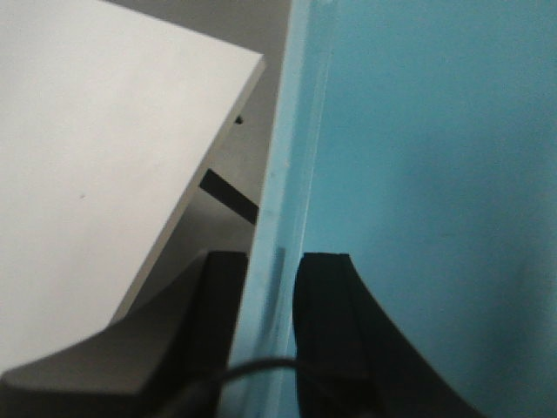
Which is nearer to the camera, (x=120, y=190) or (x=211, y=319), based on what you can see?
(x=211, y=319)

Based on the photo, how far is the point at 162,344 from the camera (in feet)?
0.23

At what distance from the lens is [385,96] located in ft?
0.76

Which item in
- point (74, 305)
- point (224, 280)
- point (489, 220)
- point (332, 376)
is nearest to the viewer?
point (332, 376)

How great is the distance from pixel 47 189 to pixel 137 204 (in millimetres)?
92

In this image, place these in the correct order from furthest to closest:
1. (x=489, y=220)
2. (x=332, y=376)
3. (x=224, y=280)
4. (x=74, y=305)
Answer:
(x=74, y=305)
(x=489, y=220)
(x=224, y=280)
(x=332, y=376)

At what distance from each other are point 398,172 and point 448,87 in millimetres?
50

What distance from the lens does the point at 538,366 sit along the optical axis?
21.1 centimetres

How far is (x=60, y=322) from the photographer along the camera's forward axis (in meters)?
0.36

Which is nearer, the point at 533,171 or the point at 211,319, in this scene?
the point at 211,319

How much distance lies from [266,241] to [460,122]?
152 millimetres

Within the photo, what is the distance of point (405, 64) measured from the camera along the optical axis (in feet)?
0.76

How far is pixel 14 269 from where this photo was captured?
390mm

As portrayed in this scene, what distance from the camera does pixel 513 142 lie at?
215 mm

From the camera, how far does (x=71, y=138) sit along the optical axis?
1.412 ft

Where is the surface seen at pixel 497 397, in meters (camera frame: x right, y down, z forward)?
(0.110, 0.100, 0.208)

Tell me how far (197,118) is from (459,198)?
0.915ft

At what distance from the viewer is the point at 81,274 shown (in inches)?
14.99

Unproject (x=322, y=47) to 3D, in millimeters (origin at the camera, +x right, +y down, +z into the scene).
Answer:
(29, -78, 235)

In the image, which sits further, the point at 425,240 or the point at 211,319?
the point at 425,240

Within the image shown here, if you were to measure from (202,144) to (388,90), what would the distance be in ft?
0.75

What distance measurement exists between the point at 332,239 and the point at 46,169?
12.20 inches

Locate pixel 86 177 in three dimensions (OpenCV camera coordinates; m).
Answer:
(-0.175, -0.012, 0.415)
